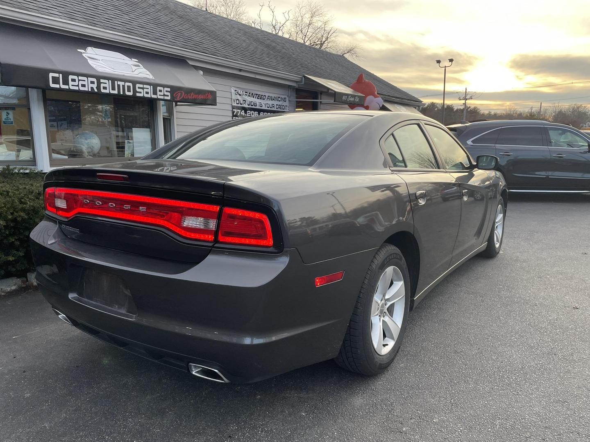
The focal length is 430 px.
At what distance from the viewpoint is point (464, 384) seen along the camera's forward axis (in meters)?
2.42

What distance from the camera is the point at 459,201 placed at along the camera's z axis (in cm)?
339

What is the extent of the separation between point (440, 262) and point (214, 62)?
8279 mm

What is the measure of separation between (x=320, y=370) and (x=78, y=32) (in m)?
7.40

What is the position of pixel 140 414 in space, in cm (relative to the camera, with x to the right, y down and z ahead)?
(-78, 98, 216)

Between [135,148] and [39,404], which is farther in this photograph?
[135,148]

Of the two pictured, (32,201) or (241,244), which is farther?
(32,201)

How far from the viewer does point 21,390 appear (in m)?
2.39

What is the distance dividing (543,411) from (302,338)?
133 centimetres

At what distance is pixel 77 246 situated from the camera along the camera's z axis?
2.17 metres

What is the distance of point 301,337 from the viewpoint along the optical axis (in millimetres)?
1910

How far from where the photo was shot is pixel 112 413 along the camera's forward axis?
85.3 inches

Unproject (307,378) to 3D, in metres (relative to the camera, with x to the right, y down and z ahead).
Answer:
(0.07, 0.92, 2.49)

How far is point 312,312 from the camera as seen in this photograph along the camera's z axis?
1926 mm

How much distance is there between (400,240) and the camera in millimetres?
2689

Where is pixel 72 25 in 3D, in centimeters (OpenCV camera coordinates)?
(-373, -329, 717)

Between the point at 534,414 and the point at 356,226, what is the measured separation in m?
1.31

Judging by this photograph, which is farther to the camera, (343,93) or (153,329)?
(343,93)

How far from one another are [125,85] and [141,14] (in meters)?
3.73

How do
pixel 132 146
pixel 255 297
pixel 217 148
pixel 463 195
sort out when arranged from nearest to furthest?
pixel 255 297, pixel 217 148, pixel 463 195, pixel 132 146

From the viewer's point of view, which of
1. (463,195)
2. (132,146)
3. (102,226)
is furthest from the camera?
(132,146)

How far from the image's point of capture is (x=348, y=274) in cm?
207

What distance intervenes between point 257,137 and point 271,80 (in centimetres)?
962
